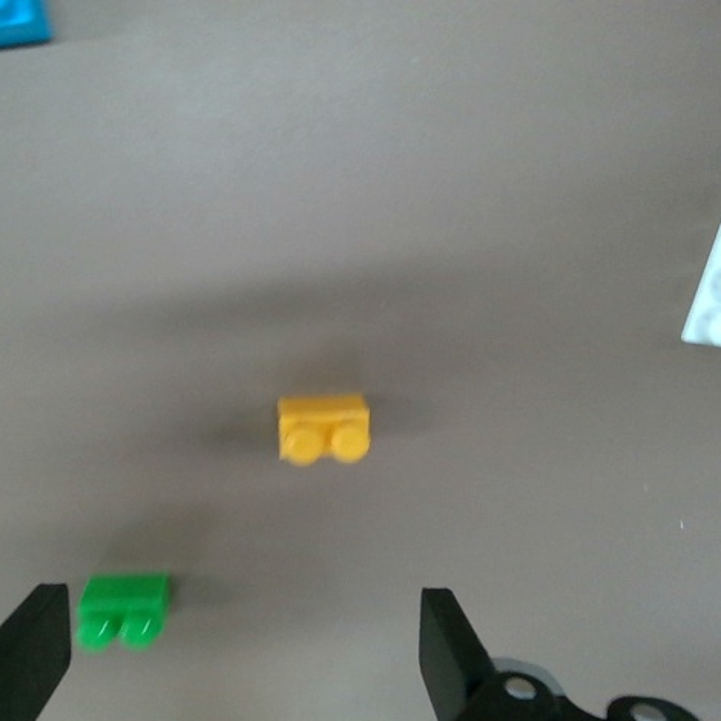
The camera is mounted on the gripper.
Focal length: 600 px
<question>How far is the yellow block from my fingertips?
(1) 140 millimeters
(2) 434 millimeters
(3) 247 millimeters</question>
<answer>3</answer>
